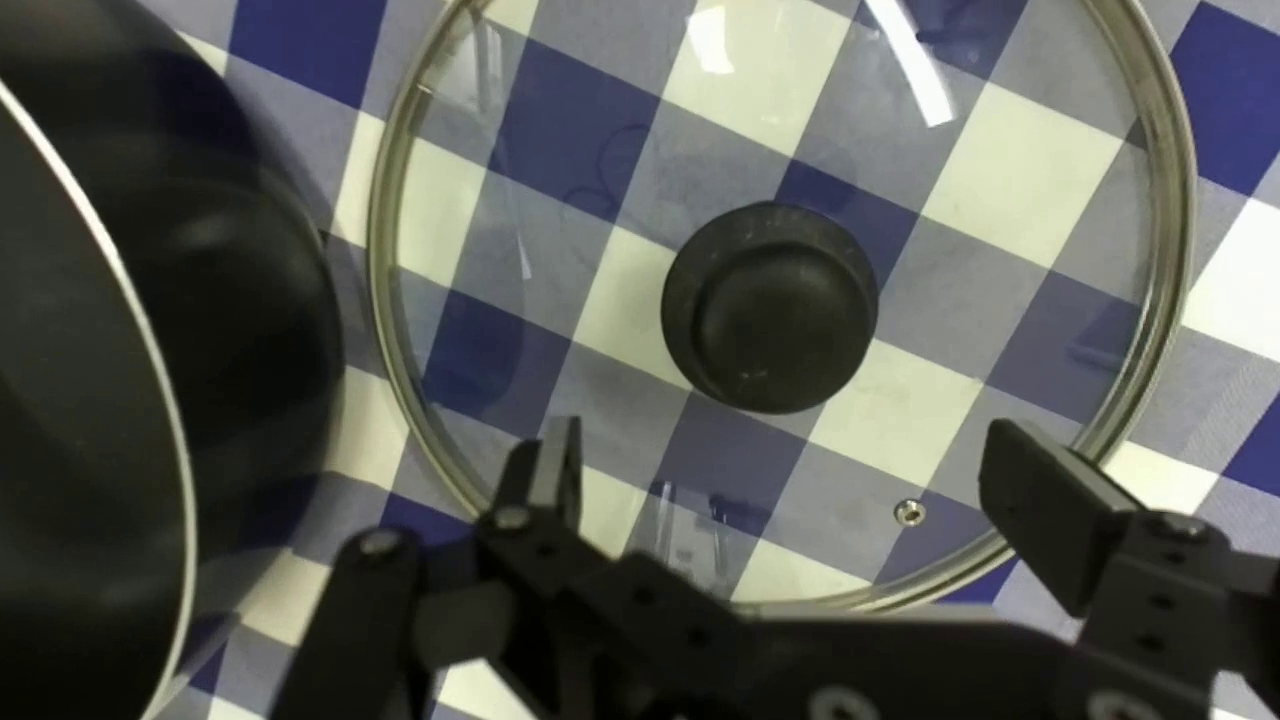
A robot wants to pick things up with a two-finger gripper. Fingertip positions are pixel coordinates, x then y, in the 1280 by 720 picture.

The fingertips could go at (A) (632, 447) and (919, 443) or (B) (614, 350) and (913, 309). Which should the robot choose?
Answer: B

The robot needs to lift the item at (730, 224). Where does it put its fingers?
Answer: [[632, 349], [903, 241]]

